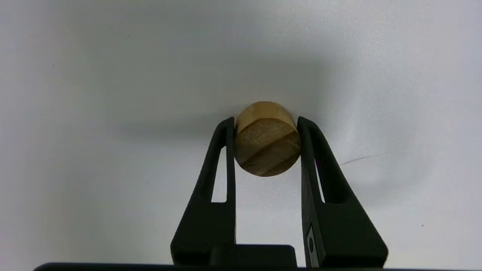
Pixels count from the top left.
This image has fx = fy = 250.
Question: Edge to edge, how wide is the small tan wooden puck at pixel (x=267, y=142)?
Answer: 29 mm

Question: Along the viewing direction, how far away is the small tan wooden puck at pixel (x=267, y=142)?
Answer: 109 mm

